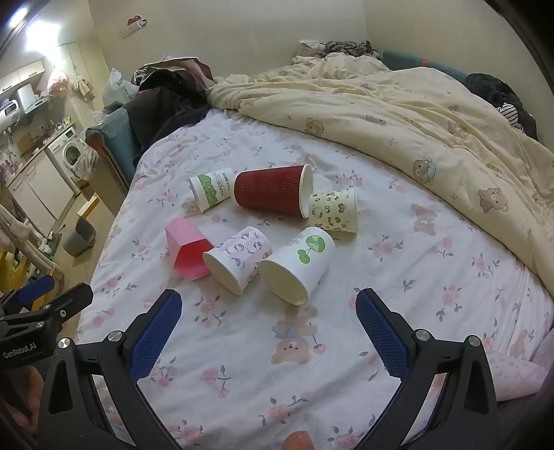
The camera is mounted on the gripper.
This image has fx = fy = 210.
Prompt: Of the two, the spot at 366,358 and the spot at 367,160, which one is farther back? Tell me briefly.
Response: Farther: the spot at 367,160

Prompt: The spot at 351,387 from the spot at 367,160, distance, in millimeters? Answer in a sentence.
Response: That's roughly 407 mm.

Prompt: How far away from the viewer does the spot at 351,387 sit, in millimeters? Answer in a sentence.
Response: It's about 163 mm away.

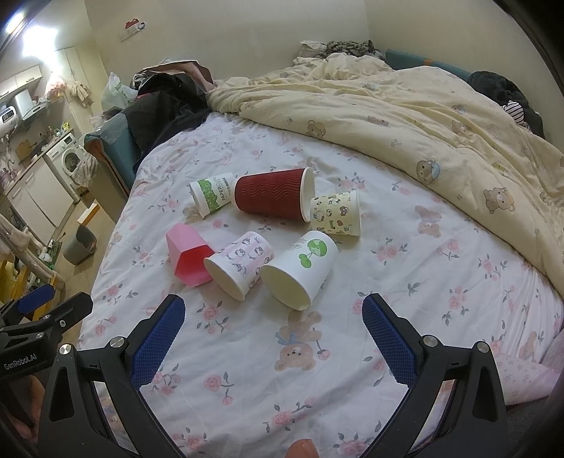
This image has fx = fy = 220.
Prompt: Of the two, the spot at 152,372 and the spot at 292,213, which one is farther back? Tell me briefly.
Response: Farther: the spot at 292,213

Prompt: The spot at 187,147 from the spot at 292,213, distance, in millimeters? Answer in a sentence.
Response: That's roughly 471 mm.

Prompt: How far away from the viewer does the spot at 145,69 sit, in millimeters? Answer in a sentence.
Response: It's about 904 mm away.

